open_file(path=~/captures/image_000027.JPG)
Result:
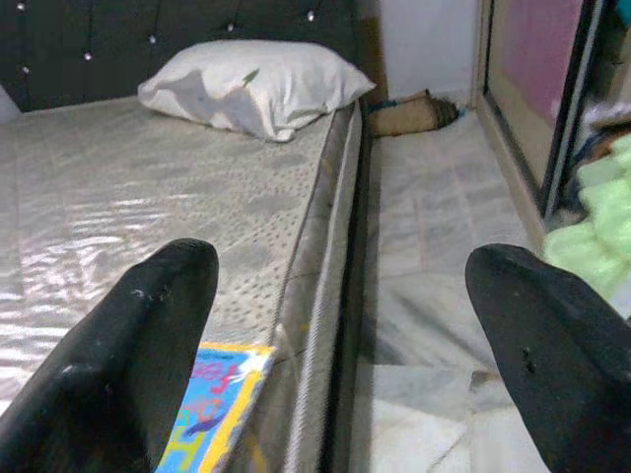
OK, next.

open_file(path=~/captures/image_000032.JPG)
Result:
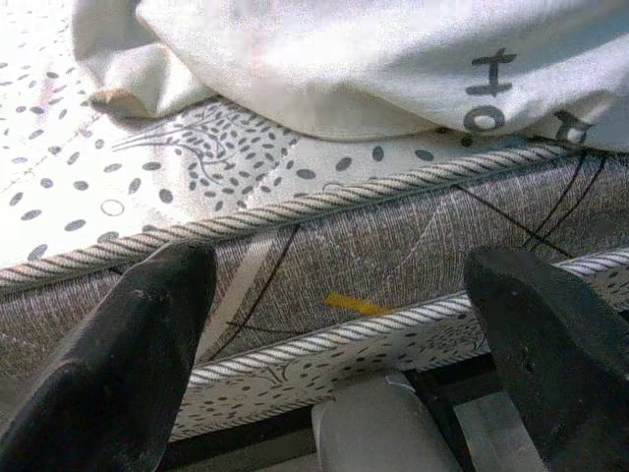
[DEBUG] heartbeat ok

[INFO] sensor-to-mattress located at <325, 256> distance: 16.6 centimeters
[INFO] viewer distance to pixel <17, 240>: 16.4 centimeters
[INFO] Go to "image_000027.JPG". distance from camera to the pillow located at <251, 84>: 93.2 centimeters
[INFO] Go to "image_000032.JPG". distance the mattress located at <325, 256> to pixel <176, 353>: 9.6 centimeters
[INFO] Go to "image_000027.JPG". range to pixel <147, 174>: 93.7 centimeters
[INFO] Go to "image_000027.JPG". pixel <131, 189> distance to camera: 89.3 centimeters
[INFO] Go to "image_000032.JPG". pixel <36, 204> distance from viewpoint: 17.5 centimeters
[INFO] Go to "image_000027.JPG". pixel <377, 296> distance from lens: 103.1 centimeters
